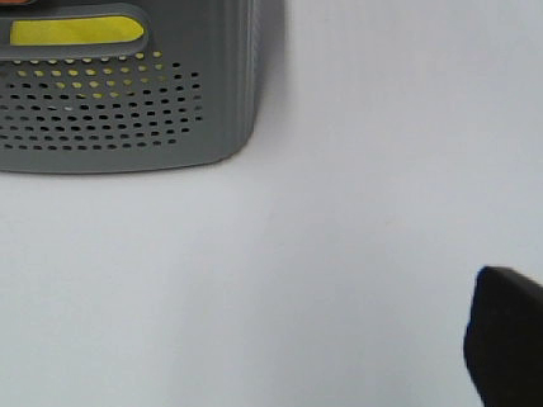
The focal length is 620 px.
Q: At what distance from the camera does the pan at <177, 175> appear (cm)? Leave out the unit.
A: not in view
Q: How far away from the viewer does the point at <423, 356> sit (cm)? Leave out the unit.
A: 34
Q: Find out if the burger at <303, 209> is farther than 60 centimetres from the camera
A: not in frame
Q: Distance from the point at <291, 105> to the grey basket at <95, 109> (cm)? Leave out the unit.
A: 15
